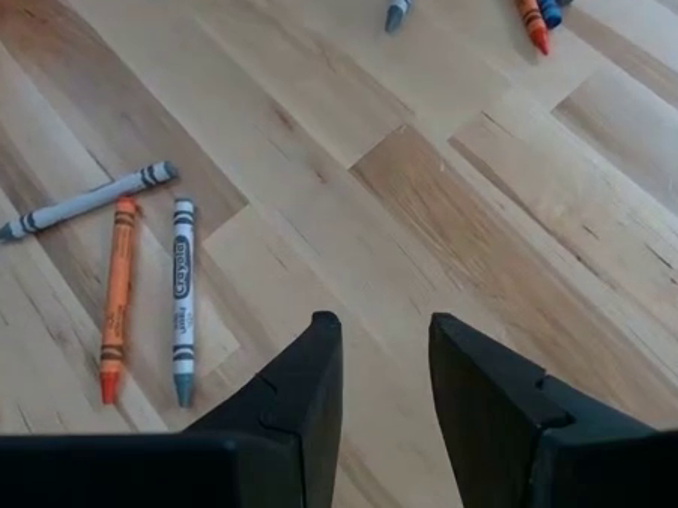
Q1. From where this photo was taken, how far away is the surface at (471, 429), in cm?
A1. The distance between the lens and the surface at (471, 429) is 7.9 cm.

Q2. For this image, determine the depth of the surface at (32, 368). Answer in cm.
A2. The camera is separated from the surface at (32, 368) by 21.5 cm.

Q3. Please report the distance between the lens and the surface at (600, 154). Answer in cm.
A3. The camera is separated from the surface at (600, 154) by 22.1 cm.

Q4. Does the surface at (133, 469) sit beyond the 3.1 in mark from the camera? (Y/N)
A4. N.

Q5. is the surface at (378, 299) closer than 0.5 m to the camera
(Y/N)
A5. Y.

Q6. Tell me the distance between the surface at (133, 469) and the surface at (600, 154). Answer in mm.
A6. The segment joining the surface at (133, 469) and the surface at (600, 154) has a length of 239 mm.

